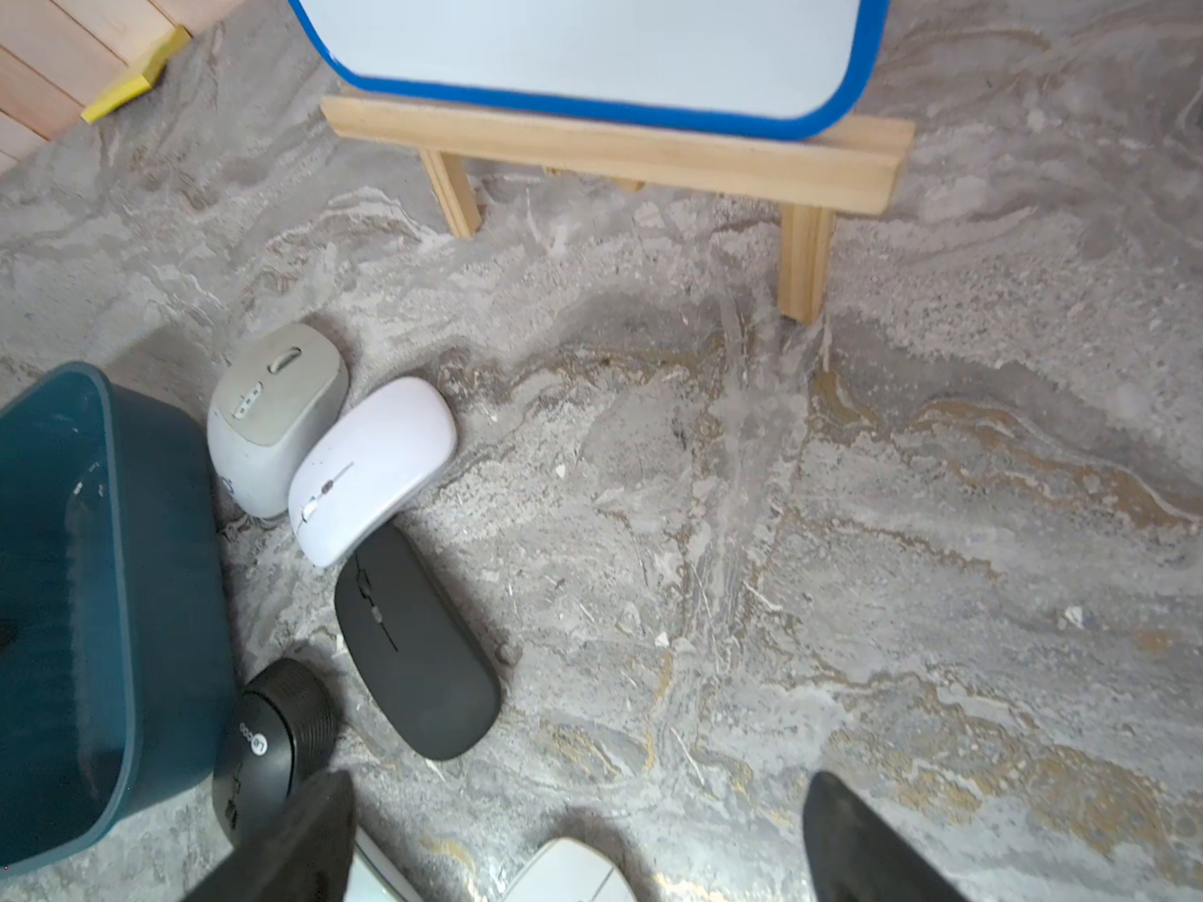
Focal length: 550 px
### Along whichever side is longest, how long is the flat black mouse, in millimetres?
110 mm.

### Set the gripper width for the flat black mouse: how wide is it, in millimetres?
60 mm.

### How far is the flat black mouse from where the picture was taken, in millimetres?
261 mm.

